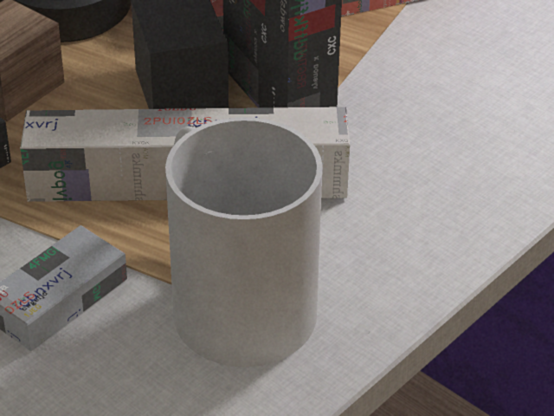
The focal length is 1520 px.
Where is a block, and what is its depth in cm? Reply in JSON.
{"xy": [180, 54], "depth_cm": 97.4}
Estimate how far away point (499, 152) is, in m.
0.993
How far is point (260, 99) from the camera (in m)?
1.011
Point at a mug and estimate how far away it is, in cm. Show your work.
Location: (246, 259)
Edge pixels: (244, 117), (244, 366)
Span in pixels = 366 − 117 = 249 px
Real span ≈ 13.8 cm
Depth = focal length × real span / span in pixels = 1520 × 13.8 / 249 = 84.2 cm
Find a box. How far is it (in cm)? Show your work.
Location: (59, 286)
Edge pixels: (36, 256), (80, 314)
Span in pixels = √((80 − 36)² + (314 − 256)²) = 73 px
Real span ≈ 4.2 cm
Depth = focal length × real span / span in pixels = 1520 × 4.2 / 73 = 87.5 cm
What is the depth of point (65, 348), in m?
0.861
